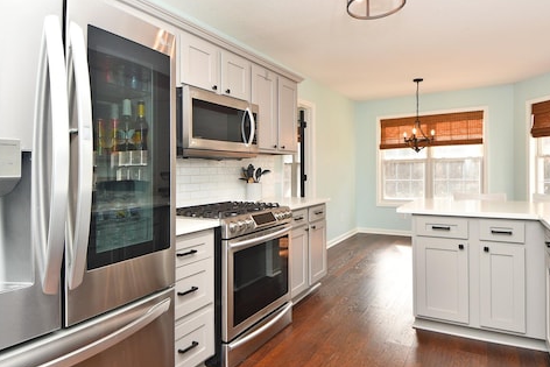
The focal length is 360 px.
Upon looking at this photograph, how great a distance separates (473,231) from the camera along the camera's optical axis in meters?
2.49

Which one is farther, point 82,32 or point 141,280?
point 141,280

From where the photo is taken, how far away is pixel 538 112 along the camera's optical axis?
16.3ft

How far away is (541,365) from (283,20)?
3126 millimetres

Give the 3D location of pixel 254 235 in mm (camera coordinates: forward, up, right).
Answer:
(2450, -356, -134)

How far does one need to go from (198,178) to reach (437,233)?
197 cm

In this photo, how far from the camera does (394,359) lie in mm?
2282

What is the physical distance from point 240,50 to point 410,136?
13.2 ft

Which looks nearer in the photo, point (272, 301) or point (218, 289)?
point (218, 289)

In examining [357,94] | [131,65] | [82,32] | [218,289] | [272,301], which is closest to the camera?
[82,32]

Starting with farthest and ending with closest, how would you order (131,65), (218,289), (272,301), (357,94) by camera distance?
(357,94), (272,301), (218,289), (131,65)

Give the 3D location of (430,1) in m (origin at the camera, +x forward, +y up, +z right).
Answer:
(2.78, 1.41, 1.21)

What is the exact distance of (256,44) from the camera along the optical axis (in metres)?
3.71

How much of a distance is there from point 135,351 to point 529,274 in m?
2.39

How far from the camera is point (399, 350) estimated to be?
7.87ft

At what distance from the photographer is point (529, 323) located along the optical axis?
90.5 inches

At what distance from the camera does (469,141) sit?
19.3 ft

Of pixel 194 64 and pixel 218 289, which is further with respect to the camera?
pixel 194 64

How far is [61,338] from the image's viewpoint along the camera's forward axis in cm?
109

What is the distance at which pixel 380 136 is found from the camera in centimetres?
664

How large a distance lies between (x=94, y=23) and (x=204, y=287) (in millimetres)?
1485

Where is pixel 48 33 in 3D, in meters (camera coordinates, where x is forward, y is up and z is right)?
(1.02, 0.41, -0.61)

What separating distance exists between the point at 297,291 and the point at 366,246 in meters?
2.67
